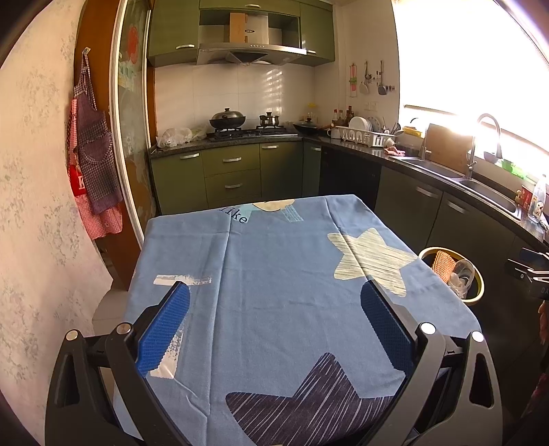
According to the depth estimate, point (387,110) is 136 cm from the camera.
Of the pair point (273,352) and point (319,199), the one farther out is point (319,199).
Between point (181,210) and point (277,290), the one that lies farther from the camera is point (181,210).
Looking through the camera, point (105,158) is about 75 cm away.
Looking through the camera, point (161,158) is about 137 cm away.
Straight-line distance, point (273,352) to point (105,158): 108 cm.
